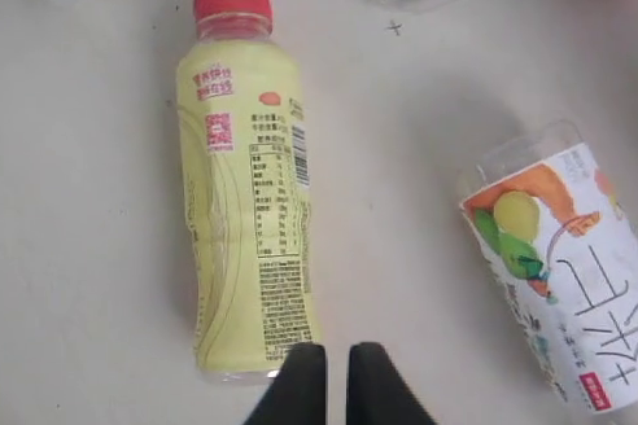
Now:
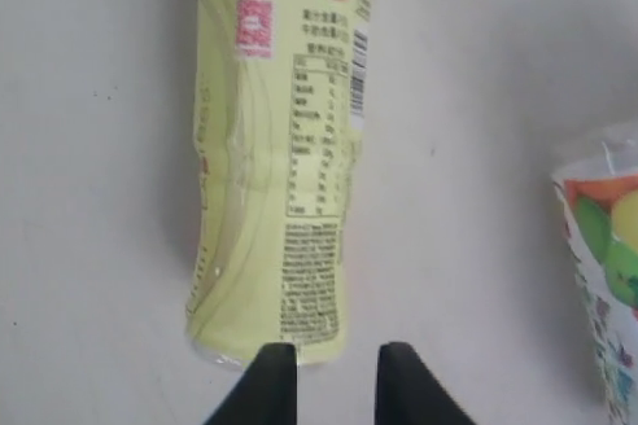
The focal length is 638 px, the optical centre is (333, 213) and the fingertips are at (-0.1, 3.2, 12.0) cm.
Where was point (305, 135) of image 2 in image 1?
[264, 197]
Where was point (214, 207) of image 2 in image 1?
[205, 264]
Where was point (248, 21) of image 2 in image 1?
[214, 128]
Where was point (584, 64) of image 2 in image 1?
[466, 124]
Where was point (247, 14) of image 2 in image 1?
[212, 124]
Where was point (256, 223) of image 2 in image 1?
[236, 266]
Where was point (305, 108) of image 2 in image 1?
[262, 179]
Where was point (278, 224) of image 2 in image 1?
[252, 264]
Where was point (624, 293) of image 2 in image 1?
[518, 271]
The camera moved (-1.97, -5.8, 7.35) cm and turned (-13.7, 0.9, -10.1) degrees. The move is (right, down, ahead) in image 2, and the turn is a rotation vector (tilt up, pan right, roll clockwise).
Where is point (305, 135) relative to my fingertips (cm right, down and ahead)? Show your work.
Same point in image 1: (264, 197)
Lens distortion: small
Without the rotation = (264, 197) rotated by (13.7, -0.9, 10.1) degrees = (269, 28)
Disparity in y = 28 - 135 = -107 px
Pixels from centre = 28 - 213 = -185 px
Depth = (focal length * move down - pixels from centre * move ahead) / disparity = (638 * (-5.8) - (-185) * 7.35) / (-107) = (-3700.4 - (-1359.75)) / (-107) = -2340.65 / (-107) = 21.9 cm
Right of the camera = (x - centre x) * depth / focal length = (305 - 333) * 21.9 / 638 = -1.0 cm
Down from the camera = (y - centre y) * depth / focal length = (135 - 213) * 21.9 / 638 = -2.7 cm
From the fingertips = (right, down, depth) - fingertips = (-1.0, -2.7, 21.9) - (-0.1, 3.2, 12.0) = (-0.9, -5.9, 9.9) cm
Between the fingers? no
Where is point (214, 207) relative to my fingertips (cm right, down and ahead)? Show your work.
Same point in image 1: (205, 264)
Lens distortion: small
Without the rotation = (205, 264) rotated by (13.7, -0.9, 10.1) degrees = (199, 86)
Disparity in y = 86 - 207 = -121 px
Pixels from centre = 86 - 213 = -127 px
Depth = (focal length * move down - pixels from centre * move ahead) / disparity = (638 * (-5.8) - (-127) * 7.35) / (-121) = (-3700.4 - (-933.45)) / (-121) = -2766.95 / (-121) = 22.9 cm
Right of the camera = (x - centre x) * depth / focal length = (214 - 333) * 22.9 / 638 = -4.3 cm
Down from the camera = (y - centre y) * depth / focal length = (207 - 213) * 22.9 / 638 = -0.2 cm
From the fingertips = (right, down, depth) - fingertips = (-4.3, -0.2, 22.9) - (-0.1, 3.2, 12.0) = (-4.2, -3.4, 10.9) cm
Between the fingers? no
